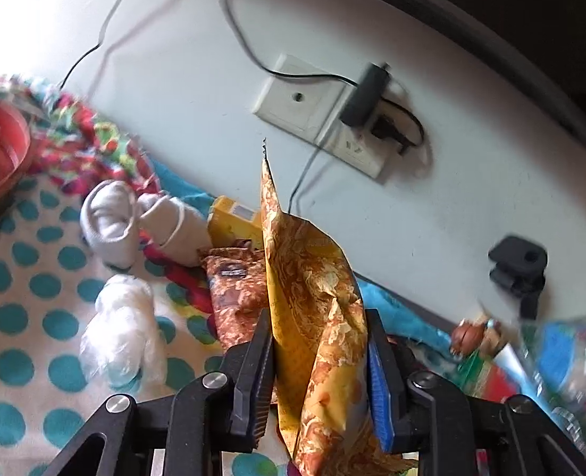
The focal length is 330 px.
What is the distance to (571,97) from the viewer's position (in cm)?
22.2

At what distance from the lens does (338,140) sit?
370mm

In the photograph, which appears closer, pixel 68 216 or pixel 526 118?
pixel 68 216

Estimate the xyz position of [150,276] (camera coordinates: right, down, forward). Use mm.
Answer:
(-110, 30, 234)

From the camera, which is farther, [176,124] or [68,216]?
[176,124]

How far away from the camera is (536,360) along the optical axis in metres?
0.306

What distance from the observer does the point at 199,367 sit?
0.187 metres

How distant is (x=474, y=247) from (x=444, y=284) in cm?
6.6

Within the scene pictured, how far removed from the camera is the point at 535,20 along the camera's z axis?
20.1 centimetres

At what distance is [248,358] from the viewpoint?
0.086 metres

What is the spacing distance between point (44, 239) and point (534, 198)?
1.786ft

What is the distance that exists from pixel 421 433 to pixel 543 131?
1.443 ft

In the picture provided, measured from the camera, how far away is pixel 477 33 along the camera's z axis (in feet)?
0.756

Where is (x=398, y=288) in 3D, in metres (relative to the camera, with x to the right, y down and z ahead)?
(0.144, 0.070, 0.429)

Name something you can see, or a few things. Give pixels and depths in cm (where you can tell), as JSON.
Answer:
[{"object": "clear plastic wad", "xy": [124, 336]}, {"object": "dotted cloth", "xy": [12, 368]}, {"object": "black clamp", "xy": [517, 267], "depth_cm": 32.1}, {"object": "yellow box", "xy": [229, 219], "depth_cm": 27.9}, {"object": "crinkled yellow-and-brown snack packet", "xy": [315, 299], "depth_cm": 10.4}, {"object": "brown packet", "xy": [235, 293], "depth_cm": 21.4}]

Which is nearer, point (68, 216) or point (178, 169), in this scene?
point (68, 216)

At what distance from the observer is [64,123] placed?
0.346 metres

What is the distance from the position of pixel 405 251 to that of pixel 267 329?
34.8 cm
